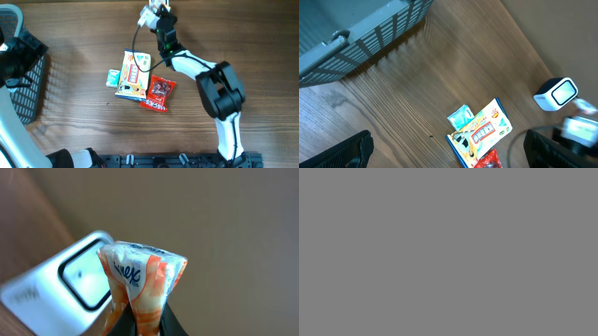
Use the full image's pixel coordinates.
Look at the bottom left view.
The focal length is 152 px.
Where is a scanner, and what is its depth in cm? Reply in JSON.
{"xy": [51, 293], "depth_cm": 15.6}
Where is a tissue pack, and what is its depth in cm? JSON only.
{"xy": [140, 280], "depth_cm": 6.9}
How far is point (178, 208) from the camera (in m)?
0.239
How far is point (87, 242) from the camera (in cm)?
20.3
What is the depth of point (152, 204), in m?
0.243
